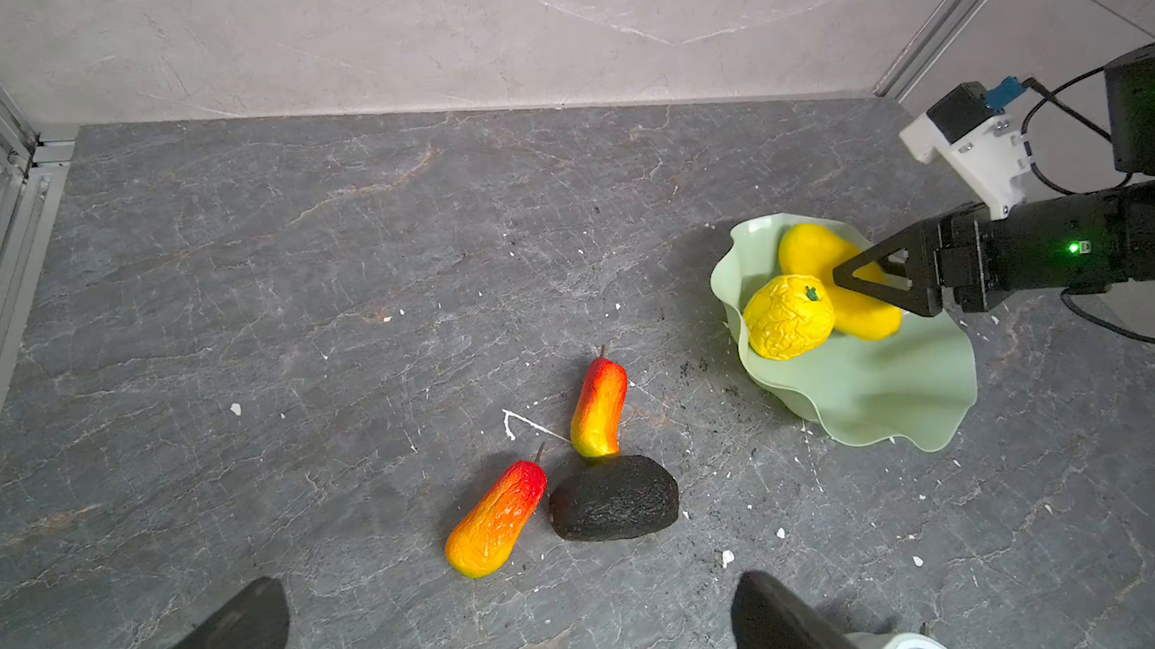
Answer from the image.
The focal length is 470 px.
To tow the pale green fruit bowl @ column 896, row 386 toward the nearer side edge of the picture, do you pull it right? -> Yes
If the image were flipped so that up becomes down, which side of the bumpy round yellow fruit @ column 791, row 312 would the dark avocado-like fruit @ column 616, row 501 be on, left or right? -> Left
